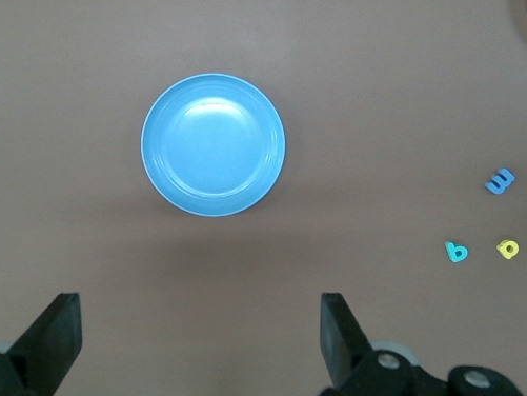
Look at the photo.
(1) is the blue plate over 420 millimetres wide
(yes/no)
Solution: No.
